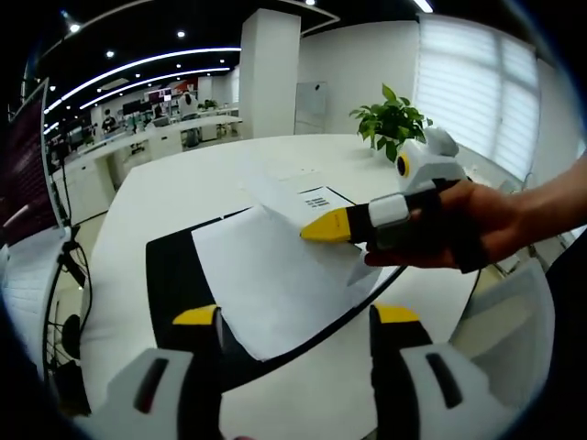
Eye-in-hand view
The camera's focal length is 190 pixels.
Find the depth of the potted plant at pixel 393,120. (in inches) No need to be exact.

Around 29 in.

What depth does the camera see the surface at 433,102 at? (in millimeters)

Around 1563 mm.

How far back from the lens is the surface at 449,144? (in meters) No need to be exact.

Around 0.14 m.

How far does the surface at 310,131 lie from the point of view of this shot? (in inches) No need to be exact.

Around 135 in.

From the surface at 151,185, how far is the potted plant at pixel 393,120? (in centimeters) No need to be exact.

Around 105 cm.

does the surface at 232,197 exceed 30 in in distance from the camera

Nope.

